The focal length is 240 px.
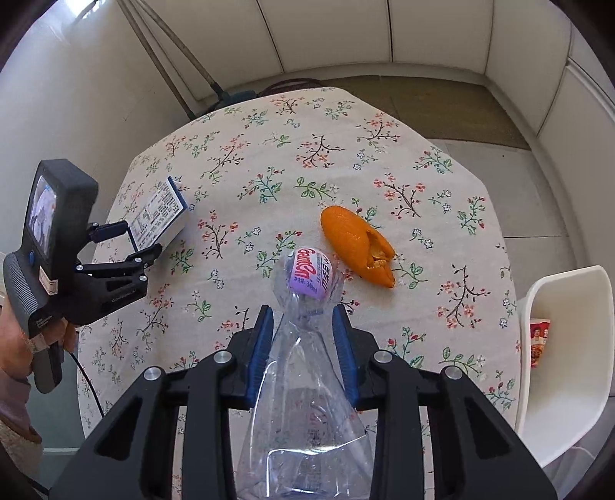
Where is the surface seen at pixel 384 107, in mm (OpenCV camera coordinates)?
(260, -470, 618)

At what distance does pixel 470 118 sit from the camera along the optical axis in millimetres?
534

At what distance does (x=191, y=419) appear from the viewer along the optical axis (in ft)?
0.151

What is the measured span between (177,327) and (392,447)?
0.785 feet

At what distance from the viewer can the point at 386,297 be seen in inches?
7.25

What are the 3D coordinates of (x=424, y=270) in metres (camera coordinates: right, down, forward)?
(0.104, 0.014, 0.183)

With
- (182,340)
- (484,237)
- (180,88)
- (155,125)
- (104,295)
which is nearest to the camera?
(104,295)

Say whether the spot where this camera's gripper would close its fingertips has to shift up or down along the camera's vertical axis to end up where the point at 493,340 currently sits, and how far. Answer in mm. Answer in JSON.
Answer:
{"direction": "down", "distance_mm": 37}

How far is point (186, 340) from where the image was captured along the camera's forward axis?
21.2 centimetres

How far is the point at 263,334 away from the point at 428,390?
0.067 metres

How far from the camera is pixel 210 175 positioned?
0.902 feet

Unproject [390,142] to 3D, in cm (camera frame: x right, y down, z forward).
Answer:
(10.7, -13.8, 25.4)

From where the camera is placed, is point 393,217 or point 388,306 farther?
point 393,217

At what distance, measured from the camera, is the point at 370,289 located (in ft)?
0.622

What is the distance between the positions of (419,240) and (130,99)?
0.822 metres

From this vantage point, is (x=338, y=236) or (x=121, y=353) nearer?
(x=338, y=236)

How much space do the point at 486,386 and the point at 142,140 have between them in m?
0.902

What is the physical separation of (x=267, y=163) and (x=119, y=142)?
0.559 metres

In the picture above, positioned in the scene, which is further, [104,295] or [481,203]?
[481,203]

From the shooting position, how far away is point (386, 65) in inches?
24.72

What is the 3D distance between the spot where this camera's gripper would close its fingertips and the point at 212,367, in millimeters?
68

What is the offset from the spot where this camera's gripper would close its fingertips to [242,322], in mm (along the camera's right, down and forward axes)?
(-56, 25, 76)

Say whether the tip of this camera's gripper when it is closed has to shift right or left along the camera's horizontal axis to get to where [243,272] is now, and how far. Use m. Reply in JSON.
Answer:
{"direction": "left", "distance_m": 0.058}

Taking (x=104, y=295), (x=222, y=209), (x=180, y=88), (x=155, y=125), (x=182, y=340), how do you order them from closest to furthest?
1. (x=104, y=295)
2. (x=182, y=340)
3. (x=222, y=209)
4. (x=155, y=125)
5. (x=180, y=88)

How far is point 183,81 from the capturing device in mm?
669

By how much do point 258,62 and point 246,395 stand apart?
941mm

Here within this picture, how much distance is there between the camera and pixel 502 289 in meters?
0.156
